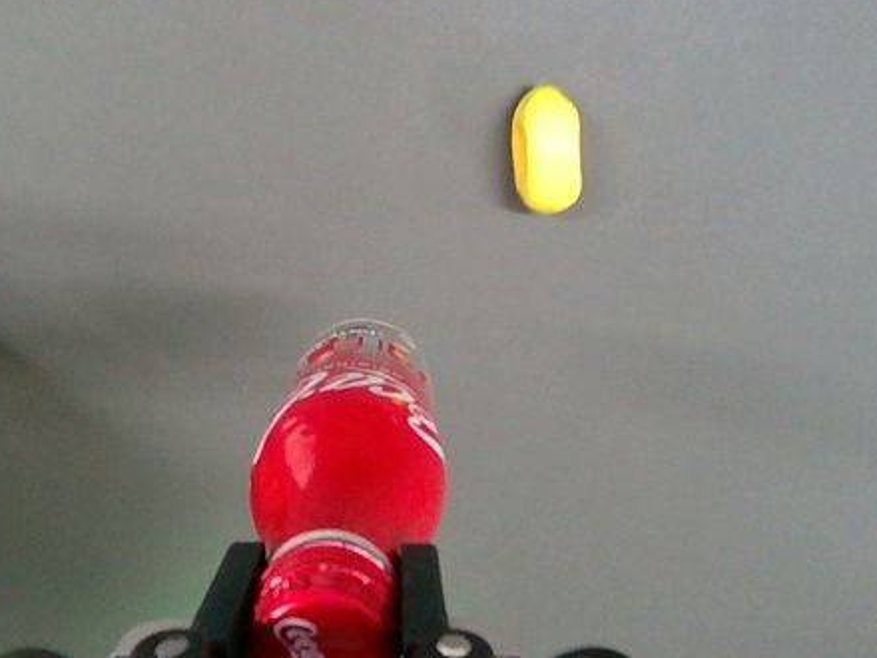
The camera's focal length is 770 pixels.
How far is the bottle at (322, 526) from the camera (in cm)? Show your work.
Physical size ≈ 4.3 cm
Opposite edges: (256, 526), (437, 526)
Size in the image = 437 - 256 = 181 px
Distance from the camera = focal length · physical size / size in the image = 770 · 4.3 / 181 = 18.3 cm
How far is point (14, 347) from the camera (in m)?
0.600
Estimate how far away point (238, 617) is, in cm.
12.6
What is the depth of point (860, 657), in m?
0.753
